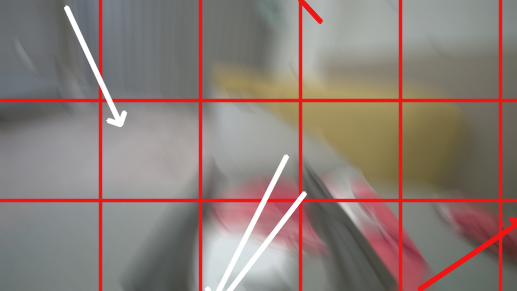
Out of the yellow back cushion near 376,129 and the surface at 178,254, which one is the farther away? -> the yellow back cushion near 376,129
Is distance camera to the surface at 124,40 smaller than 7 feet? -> no
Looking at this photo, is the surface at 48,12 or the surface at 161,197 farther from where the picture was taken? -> the surface at 48,12
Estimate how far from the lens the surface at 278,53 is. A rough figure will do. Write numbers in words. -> ten feet
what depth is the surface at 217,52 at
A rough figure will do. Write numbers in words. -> eleven feet
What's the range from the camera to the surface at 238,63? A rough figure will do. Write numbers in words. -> eleven feet
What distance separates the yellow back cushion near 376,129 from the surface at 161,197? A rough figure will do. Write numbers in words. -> three feet
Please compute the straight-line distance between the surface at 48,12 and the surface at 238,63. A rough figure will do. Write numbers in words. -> eight feet
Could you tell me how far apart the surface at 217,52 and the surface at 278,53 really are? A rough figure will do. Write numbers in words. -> three feet
